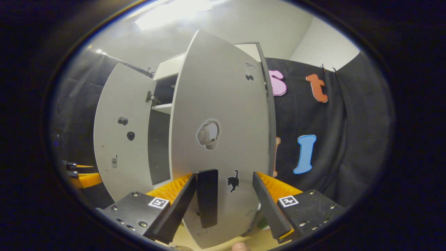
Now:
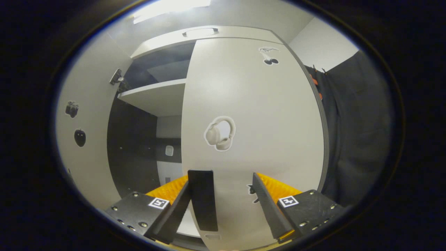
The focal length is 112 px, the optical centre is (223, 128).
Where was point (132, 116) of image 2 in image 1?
[163, 119]
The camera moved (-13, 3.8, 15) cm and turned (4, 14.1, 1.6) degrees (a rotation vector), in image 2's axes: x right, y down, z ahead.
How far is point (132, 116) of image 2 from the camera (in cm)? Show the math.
Same point in image 1: (163, 119)
Lens distortion: too large to triangulate
Estimated depth ≈ 28.3 cm
